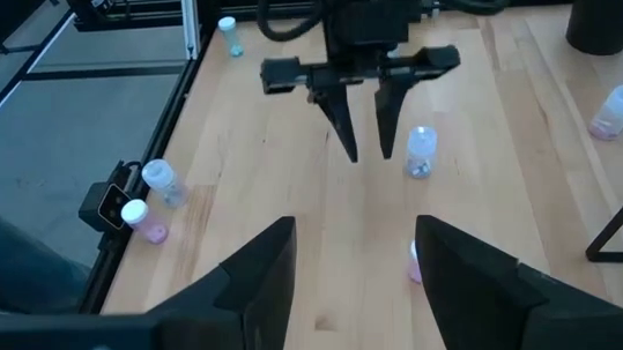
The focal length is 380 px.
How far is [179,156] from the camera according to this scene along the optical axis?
1.745 ft

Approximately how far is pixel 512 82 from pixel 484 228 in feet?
0.813

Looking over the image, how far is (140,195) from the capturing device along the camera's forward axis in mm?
491

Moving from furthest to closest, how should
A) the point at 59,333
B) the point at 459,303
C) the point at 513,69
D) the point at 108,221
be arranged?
the point at 513,69 > the point at 108,221 > the point at 459,303 > the point at 59,333

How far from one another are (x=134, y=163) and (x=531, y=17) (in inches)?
26.06

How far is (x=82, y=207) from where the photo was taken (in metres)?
0.430

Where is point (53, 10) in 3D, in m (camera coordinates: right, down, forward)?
(-1.870, -1.194, 2.739)

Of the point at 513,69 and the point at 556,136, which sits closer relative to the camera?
the point at 556,136

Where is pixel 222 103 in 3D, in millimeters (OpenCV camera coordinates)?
(-138, -112, 584)

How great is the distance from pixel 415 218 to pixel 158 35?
2.387 metres

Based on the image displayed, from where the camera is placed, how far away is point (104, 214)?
17.01 inches

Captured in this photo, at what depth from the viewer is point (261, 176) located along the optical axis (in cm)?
48.9

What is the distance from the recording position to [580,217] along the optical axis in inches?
15.37

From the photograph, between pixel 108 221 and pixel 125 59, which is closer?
pixel 108 221

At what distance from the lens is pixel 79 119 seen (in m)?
1.960

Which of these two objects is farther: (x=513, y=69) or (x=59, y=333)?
(x=513, y=69)

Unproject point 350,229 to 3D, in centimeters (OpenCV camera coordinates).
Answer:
(4.6, 6.2, 42.5)

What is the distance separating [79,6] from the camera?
72.3cm

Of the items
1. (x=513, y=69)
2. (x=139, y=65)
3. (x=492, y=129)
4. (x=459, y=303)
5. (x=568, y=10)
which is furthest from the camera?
(x=139, y=65)

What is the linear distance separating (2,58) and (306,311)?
2.980 metres

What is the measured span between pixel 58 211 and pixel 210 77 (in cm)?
137.6

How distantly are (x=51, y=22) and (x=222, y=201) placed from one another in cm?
297.6

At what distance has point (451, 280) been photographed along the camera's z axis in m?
0.086
